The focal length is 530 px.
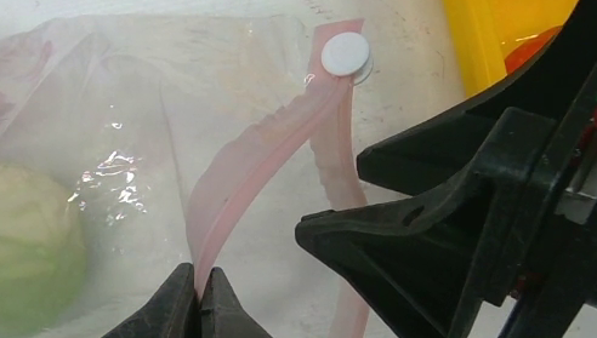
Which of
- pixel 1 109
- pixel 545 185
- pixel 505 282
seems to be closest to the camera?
pixel 545 185

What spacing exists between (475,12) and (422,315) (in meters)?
0.18

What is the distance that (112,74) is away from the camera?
0.34m

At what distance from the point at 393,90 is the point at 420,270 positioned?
19.0 cm

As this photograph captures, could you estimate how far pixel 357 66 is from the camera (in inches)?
6.99

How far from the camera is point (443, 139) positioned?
0.22 m

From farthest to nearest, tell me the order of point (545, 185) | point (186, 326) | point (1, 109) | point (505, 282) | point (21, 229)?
point (1, 109), point (21, 229), point (505, 282), point (545, 185), point (186, 326)

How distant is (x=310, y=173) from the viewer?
1.128ft

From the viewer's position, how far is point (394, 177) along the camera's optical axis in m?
0.25

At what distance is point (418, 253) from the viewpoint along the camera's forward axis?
18.1 cm

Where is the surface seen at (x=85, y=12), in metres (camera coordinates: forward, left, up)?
(0.347, 0.144, 0.106)

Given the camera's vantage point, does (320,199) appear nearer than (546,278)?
No

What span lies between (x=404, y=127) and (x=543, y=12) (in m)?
0.11

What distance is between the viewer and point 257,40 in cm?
35.2

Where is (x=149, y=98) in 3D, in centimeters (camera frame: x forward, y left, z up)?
(33.9, 9.7, 4.6)

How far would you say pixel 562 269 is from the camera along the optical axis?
0.15m

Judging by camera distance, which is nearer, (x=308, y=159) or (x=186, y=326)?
(x=186, y=326)

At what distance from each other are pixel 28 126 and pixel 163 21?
11.3 cm

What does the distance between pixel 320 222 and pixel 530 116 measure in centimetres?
9.4

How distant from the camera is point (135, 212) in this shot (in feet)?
1.08

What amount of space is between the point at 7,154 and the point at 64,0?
0.11 meters

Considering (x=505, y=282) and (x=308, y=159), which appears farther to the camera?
(x=308, y=159)

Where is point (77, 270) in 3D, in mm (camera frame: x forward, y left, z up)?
(295, 132, -60)
